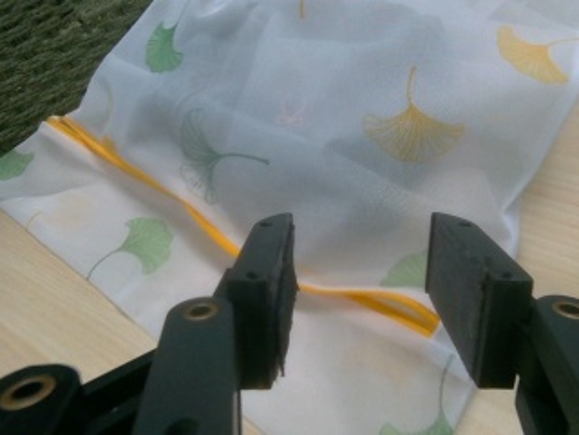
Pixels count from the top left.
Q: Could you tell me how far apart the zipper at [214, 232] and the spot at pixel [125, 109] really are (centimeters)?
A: about 11.0 centimeters
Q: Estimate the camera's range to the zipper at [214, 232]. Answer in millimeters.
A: about 244 millimeters
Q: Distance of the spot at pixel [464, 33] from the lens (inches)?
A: about 8.5 inches
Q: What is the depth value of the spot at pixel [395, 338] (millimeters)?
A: about 198 millimeters
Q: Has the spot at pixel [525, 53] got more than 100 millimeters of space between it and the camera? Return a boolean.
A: true
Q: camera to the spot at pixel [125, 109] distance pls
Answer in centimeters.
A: about 27.6 centimeters
